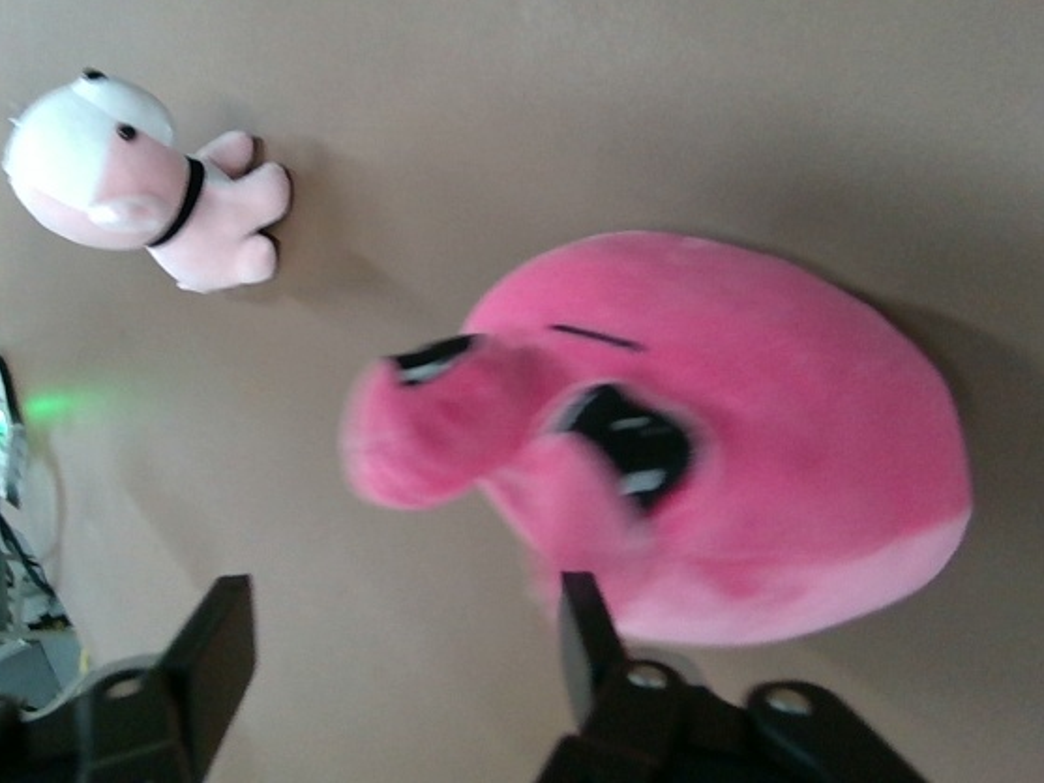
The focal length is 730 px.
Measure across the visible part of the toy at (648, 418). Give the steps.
Actual size ≈ 17.5 cm
Opposite edges: (468, 320), (934, 574)
Apparent size = √((934 − 468)² + (574 − 320)²) = 531 px
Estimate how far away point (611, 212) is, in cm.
36.5
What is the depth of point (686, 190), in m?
0.337
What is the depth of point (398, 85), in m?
0.458
